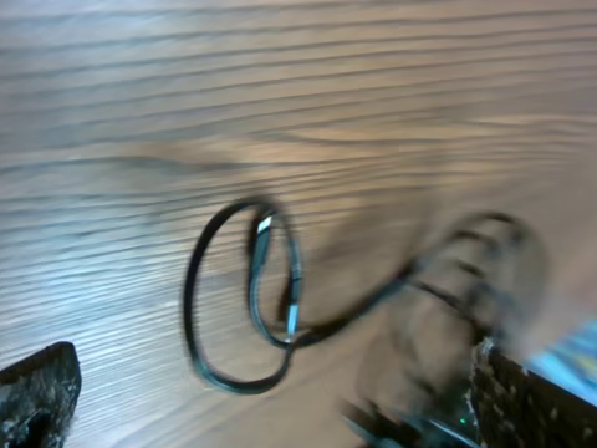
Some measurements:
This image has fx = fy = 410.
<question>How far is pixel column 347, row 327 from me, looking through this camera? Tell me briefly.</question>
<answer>About 303 mm from the camera.</answer>
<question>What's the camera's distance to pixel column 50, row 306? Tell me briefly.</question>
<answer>Approximately 161 mm.</answer>
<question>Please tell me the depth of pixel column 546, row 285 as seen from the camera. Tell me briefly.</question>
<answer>Roughly 526 mm.</answer>
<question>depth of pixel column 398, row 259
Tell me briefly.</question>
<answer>The depth is 295 mm.</answer>
